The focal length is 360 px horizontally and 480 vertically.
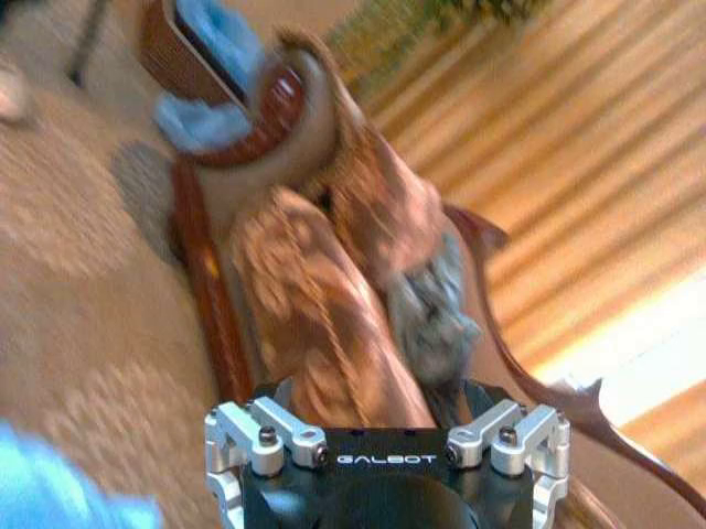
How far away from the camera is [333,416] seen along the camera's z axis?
0.689 meters

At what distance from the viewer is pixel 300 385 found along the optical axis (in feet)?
2.376

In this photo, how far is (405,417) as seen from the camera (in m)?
0.712

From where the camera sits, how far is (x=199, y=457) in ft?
2.691

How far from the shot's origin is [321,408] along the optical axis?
70.0 centimetres

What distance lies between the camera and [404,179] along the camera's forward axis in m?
0.967
